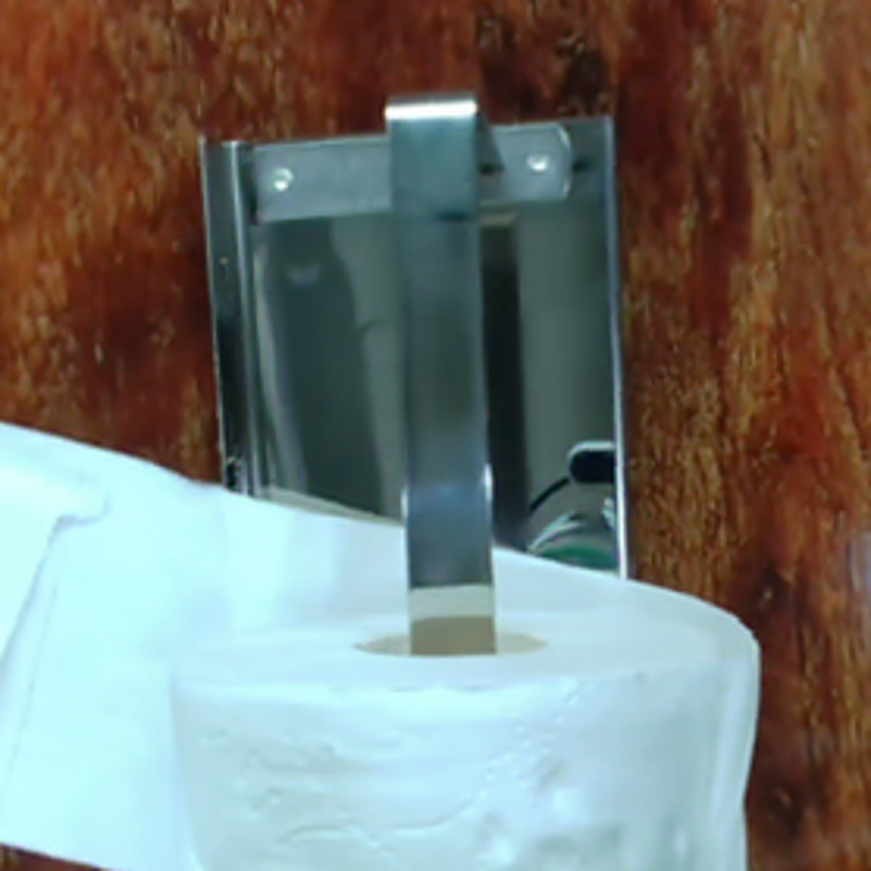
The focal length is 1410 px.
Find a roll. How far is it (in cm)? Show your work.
Position in the image: (437, 797)
Endpoints: (186, 817), (754, 737)
Apparent span = √((754 − 186)² + (817 − 737)²) = 574 px
Physical span ≈ 9.6 cm
Depth = focal length × physical span ÷ apparent span = 1410 × 9.6 ÷ 574 = 23.6 cm
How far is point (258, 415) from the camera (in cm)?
36.4
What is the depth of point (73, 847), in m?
0.371
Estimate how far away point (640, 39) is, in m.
0.362
